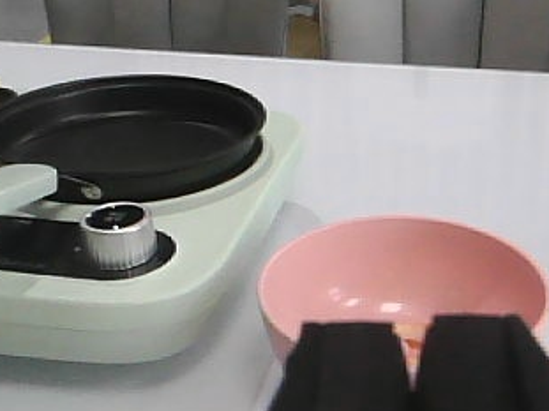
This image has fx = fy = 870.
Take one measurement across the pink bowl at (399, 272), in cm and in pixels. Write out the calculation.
Actual span ≈ 12.9 cm
Edges: (258, 285), (547, 296)
Apparent span = √((547 − 258)² + (296 − 285)²) = 289 px
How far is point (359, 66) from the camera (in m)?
0.909
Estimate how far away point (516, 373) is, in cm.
9.6
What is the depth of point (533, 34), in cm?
130.9
